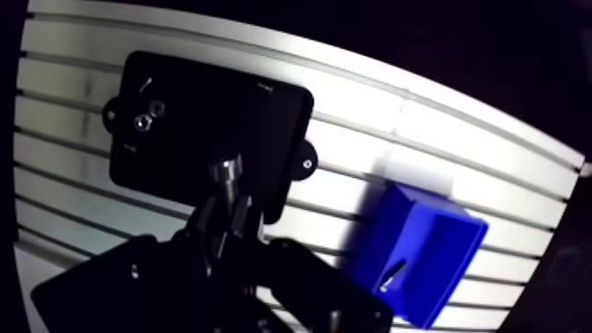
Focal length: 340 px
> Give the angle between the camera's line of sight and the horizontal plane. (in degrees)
73°
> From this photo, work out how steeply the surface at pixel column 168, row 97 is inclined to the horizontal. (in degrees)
2°
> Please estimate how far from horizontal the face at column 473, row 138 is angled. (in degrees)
0°
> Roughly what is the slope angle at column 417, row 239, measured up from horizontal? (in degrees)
1°
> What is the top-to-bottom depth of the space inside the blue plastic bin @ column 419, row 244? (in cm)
7.3 cm
